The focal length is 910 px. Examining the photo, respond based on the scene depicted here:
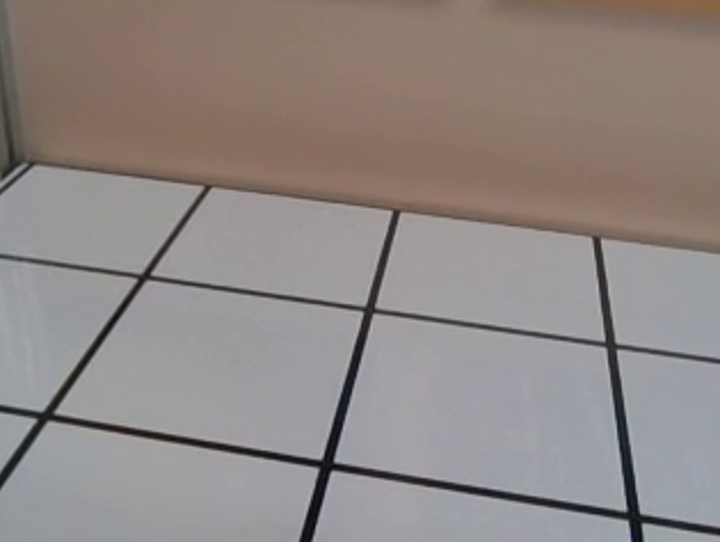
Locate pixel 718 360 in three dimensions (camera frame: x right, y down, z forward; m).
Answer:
(0.145, 0.037, 0.371)

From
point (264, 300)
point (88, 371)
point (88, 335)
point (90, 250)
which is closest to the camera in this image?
point (88, 371)

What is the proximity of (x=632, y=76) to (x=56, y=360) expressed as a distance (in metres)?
0.303

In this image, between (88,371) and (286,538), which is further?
(88,371)

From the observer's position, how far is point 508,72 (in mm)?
464

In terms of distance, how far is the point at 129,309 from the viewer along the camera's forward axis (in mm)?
372

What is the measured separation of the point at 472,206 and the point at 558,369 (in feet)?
0.515

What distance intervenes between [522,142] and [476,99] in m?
0.033

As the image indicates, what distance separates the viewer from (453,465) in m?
0.303

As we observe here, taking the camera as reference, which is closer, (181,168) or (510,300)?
(510,300)

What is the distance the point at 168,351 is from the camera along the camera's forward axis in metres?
0.349

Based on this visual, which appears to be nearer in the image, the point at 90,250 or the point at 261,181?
the point at 90,250

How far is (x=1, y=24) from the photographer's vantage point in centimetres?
48.4

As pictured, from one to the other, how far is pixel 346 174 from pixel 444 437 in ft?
0.717

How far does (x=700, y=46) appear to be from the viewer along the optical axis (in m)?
0.445

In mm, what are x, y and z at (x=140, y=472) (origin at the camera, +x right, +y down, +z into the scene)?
(-72, 66, 287)

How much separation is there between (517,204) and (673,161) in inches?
3.13

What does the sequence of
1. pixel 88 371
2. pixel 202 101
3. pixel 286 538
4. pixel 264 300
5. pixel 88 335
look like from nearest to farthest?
pixel 286 538, pixel 88 371, pixel 88 335, pixel 264 300, pixel 202 101

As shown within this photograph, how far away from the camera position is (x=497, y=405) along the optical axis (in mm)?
334

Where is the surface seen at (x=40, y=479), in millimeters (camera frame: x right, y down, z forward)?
(-103, 67, 281)

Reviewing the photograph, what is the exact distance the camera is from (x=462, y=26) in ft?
1.502

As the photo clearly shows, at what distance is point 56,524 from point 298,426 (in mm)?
89

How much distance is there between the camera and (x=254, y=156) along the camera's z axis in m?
0.504
